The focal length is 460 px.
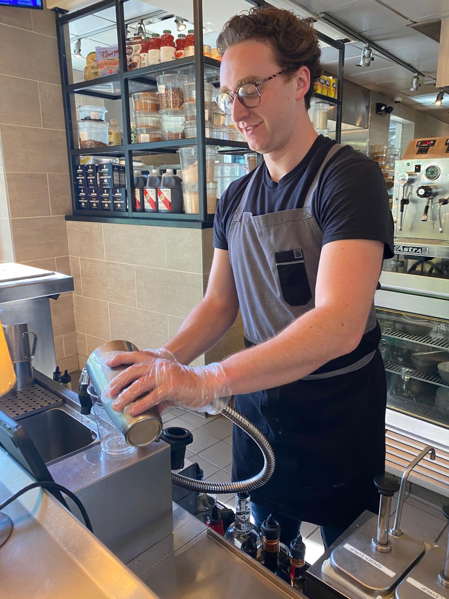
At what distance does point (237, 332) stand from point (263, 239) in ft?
6.33

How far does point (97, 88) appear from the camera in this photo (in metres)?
3.20

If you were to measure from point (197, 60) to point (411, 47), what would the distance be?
3.05 meters

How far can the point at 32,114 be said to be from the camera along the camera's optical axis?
3.05m

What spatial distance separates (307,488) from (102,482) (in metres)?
0.68

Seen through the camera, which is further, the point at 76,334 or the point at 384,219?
the point at 76,334

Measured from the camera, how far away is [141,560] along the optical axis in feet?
2.61

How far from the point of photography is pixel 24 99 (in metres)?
2.99

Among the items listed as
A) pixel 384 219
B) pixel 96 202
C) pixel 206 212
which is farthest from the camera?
pixel 96 202

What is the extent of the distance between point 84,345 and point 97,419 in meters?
2.76

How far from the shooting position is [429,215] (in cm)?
255

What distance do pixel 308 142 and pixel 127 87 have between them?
2.15m

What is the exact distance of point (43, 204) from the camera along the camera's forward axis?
321cm

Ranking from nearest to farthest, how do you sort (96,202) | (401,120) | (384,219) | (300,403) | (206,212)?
1. (384,219)
2. (300,403)
3. (206,212)
4. (96,202)
5. (401,120)

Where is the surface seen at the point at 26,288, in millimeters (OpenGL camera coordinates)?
(-575, 32, -1329)

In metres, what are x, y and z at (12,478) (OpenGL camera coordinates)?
(-0.36, -0.30, -0.77)

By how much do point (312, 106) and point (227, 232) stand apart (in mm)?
2539

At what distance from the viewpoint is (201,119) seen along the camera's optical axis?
8.42 feet

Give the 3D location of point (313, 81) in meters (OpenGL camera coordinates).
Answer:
(0.23, 0.56, -1.17)

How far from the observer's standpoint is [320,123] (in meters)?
3.56

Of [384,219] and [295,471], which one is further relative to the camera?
[295,471]

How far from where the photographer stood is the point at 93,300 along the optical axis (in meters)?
3.40

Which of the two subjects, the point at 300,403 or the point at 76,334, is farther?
the point at 76,334
